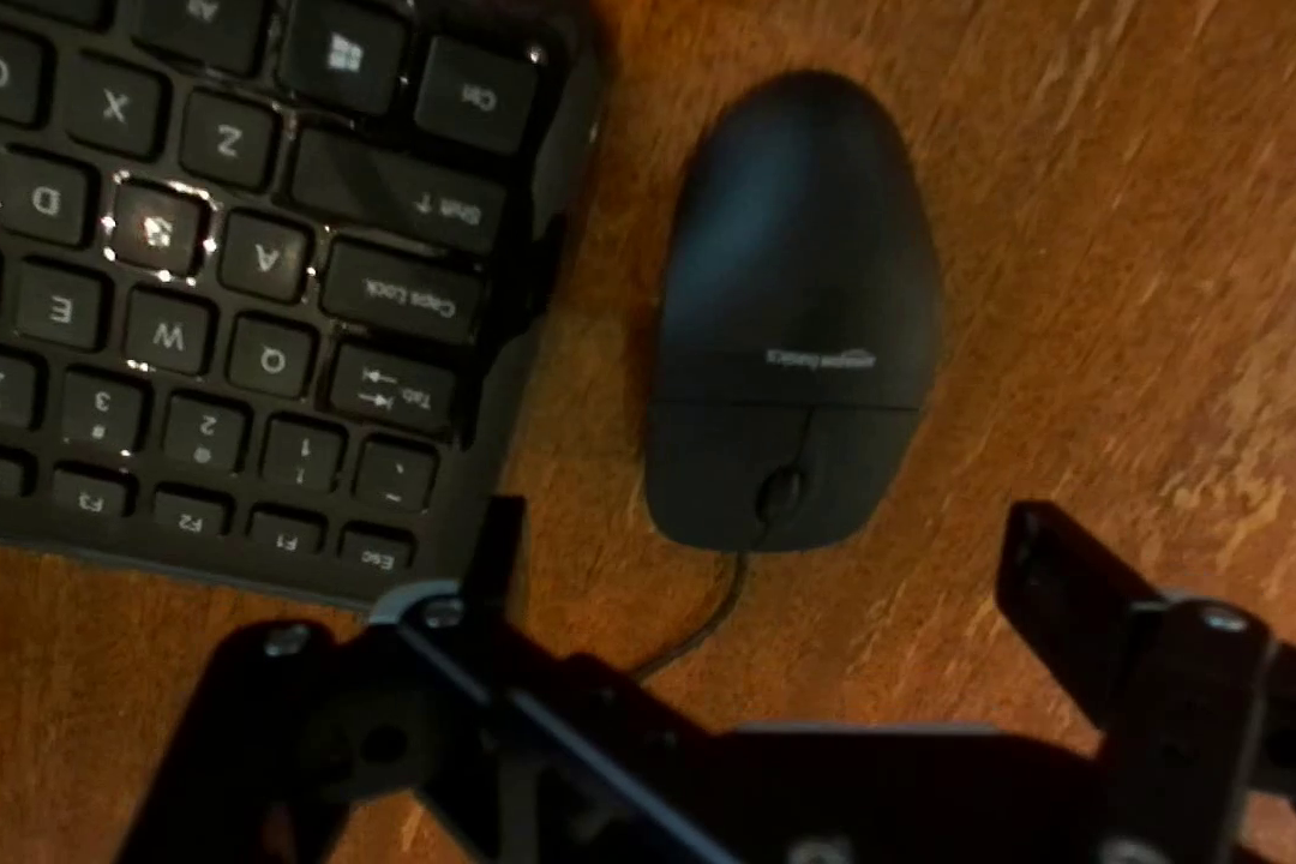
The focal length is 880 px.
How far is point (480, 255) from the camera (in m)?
0.169
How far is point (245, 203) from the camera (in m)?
0.162
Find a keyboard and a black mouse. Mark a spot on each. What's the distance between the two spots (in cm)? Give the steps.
Keyboard: pixel (157, 299), depth ~ 16.3 cm
Black mouse: pixel (792, 299), depth ~ 16.8 cm
Gap across the image ~ 11.9 cm
Depth gap = 16.8 - 16.3 = 0.5 cm
Straight-line distance = sqrt(gap across the image**2 + depth gap**2) = sqrt(11.9**2 + 0.5**2) = 11.9 cm
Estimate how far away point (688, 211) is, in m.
0.176
